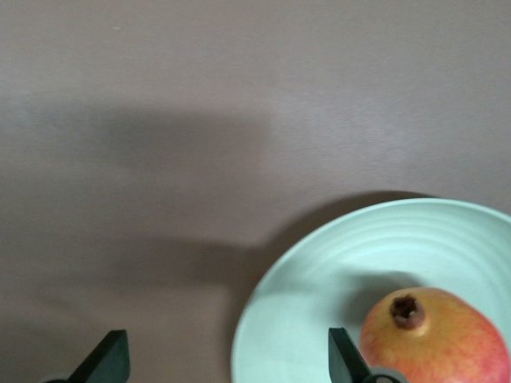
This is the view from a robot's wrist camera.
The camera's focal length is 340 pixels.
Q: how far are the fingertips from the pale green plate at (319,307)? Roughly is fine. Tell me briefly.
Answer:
Approximately 0.09 m.
